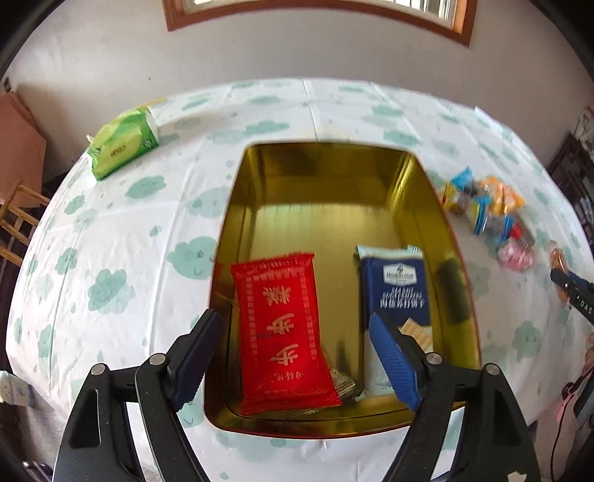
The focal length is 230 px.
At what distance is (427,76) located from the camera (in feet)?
2.624

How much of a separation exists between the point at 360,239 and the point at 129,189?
0.311 m

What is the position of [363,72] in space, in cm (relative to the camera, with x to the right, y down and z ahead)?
(34.3, -91.0, 85.2)

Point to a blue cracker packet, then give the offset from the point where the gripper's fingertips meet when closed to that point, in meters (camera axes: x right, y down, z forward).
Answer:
[397, 286], offset (0.079, -0.009, 0.033)

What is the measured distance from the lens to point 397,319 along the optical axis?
0.496 ft

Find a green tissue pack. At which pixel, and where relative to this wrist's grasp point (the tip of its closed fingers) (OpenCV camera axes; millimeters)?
(123, 148), offset (-277, -201, 132)

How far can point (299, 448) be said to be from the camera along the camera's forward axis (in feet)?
0.396

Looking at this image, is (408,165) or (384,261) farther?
(408,165)

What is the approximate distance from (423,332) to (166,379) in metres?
0.164

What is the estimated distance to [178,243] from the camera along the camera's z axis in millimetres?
208

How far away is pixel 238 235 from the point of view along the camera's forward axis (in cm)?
19.1

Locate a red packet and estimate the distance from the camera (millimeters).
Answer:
(282,334), 134 millimeters

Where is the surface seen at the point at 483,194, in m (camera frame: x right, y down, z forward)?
(0.240, -0.074, 0.211)

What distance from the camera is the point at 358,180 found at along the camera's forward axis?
244 mm

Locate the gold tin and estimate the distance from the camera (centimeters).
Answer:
(327, 178), 24.5 centimeters

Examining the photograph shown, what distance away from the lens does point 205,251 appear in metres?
0.203

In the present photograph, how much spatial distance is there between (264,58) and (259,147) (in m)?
1.035

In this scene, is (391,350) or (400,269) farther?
(400,269)

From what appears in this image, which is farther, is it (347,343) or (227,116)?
(227,116)

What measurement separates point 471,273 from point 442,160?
0.625 feet

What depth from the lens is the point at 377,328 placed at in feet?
0.336
